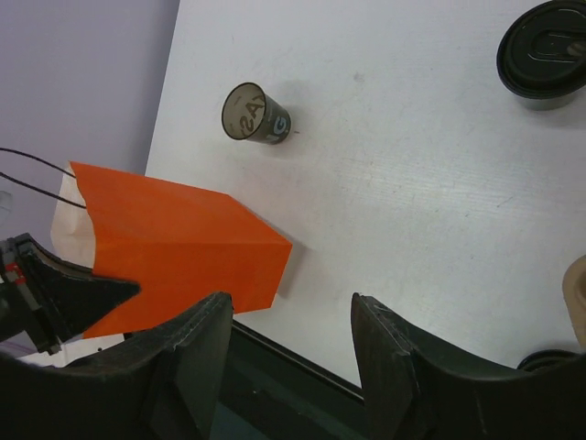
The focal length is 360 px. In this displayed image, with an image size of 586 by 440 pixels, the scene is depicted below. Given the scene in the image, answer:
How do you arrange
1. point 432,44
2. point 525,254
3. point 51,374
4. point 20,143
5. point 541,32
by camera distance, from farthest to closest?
1. point 20,143
2. point 432,44
3. point 525,254
4. point 541,32
5. point 51,374

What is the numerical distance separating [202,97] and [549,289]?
65.5 cm

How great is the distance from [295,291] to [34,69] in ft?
2.01

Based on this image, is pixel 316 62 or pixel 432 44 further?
pixel 316 62

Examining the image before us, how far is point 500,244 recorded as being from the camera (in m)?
0.43

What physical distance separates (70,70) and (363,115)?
57.2 cm

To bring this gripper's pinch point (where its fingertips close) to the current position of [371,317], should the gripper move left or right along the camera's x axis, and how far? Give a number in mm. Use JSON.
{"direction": "right", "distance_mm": 30}

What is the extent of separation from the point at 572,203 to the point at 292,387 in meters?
0.47

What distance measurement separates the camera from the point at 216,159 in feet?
2.29

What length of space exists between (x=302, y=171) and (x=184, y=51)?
409 mm

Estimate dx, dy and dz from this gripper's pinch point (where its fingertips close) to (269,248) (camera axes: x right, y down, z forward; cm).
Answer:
(-2.8, 2.5, 37.4)

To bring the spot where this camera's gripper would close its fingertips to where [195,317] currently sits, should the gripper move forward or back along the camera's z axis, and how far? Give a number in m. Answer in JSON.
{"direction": "back", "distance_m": 0.045}

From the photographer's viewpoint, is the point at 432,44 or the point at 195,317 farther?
the point at 432,44

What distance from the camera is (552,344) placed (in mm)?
397

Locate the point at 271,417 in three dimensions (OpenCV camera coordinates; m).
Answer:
(-0.033, 0.337, 0.607)

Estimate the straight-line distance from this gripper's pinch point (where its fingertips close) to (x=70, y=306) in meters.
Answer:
0.29

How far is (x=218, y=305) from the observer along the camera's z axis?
0.13 m

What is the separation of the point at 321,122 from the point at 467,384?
54.5 cm

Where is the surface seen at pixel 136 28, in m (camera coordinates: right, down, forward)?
(-0.333, -0.410, 0.770)

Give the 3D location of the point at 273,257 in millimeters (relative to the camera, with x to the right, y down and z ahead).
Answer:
(-26, 57, 536)

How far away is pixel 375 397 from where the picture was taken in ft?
0.37

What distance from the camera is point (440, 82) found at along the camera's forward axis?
47.2 cm

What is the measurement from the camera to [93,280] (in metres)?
0.35

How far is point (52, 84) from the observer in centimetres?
67.3

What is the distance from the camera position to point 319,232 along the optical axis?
22.32 inches

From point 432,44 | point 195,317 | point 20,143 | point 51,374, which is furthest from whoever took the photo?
point 20,143

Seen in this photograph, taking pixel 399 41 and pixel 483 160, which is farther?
pixel 399 41
